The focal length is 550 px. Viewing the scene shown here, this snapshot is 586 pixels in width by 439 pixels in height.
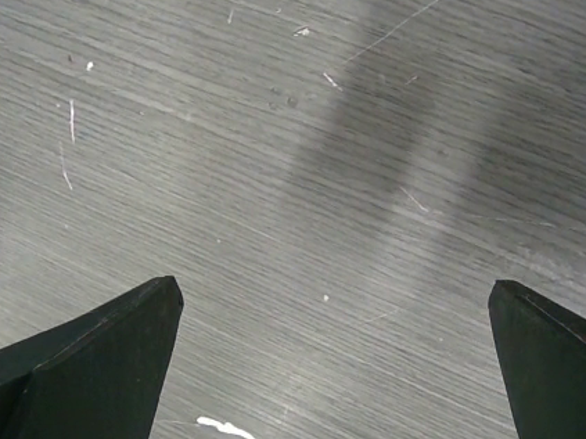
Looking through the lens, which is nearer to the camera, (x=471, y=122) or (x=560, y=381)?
(x=560, y=381)

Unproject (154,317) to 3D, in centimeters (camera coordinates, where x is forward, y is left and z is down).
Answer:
(13.6, 3.4, 2.4)

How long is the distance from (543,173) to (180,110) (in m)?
0.128

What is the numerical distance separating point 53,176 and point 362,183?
5.31 inches

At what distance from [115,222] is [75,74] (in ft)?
0.198

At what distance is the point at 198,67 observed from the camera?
0.194 m

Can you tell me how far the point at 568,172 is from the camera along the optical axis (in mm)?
159

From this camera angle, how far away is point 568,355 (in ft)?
0.309

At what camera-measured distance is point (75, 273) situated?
0.254 meters

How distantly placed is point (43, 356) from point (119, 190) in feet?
0.462

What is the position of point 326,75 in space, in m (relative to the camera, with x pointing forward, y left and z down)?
(0.178, -0.011, -0.047)

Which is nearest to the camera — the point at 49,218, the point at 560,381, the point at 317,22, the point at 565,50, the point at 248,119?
the point at 560,381

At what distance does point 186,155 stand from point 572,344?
154 millimetres

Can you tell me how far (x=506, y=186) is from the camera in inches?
6.62

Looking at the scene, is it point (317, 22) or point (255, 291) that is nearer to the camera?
point (317, 22)

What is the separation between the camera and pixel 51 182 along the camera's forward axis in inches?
9.43

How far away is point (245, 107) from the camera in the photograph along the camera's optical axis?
193mm

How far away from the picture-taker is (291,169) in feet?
0.639

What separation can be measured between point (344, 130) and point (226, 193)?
2.10 inches

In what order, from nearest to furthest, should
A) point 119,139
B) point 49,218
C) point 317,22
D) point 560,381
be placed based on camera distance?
point 560,381
point 317,22
point 119,139
point 49,218

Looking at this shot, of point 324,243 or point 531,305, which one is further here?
point 324,243

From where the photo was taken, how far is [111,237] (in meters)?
0.238

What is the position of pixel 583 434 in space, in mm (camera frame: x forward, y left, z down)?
(88, -50, 37)
